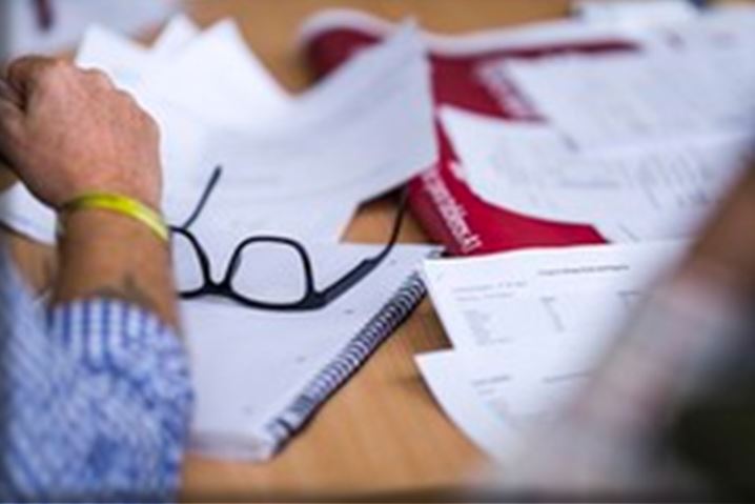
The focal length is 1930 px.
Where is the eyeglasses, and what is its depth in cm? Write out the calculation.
Pixel: (269, 278)
Edge pixels: (175, 261), (368, 274)
Size in the image = sqrt((368 - 175)^2 + (274 - 261)^2) = 193 px
Physical size: about 12.8 cm
Distance = focal length * physical size / size in the image = 1930 * 12.8 / 193 = 128.0 cm
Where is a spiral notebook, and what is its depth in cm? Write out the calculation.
Pixel: (290, 351)
Edge pixels: (191, 429), (435, 248)
Size in the image = sqrt((435 - 191)^2 + (429 - 248)^2) = 304 px
Physical size: about 19.1 cm
Distance = focal length * physical size / size in the image = 1930 * 19.1 / 304 = 121.3 cm
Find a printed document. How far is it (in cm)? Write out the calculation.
Pixel: (529, 330)
Edge pixels: (439, 400), (680, 242)
Size in the image = sqrt((680 - 439)^2 + (400 - 242)^2) = 288 px
Physical size: about 18.4 cm
Distance = focal length * physical size / size in the image = 1930 * 18.4 / 288 = 123.3 cm
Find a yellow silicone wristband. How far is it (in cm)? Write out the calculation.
Pixel: (121, 209)
Edge pixels: (74, 198), (166, 225)
Size in the image = sqrt((166 - 74)^2 + (225 - 198)^2) = 96 px
Physical size: about 5.9 cm
Distance = focal length * physical size / size in the image = 1930 * 5.9 / 96 = 118.6 cm
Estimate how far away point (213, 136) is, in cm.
150.5
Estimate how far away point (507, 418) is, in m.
1.16
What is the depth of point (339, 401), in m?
1.20
